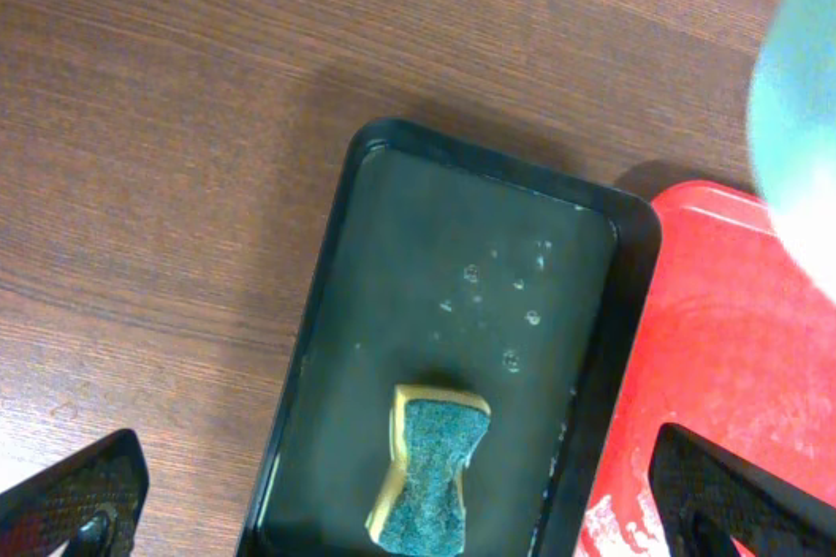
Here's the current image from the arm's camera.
gap fingertips the red tray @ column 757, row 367 (centimeters) = 35.8
required lateral move for the sponge = right
gripper approach offset of the sponge (centimeters) = 15.7
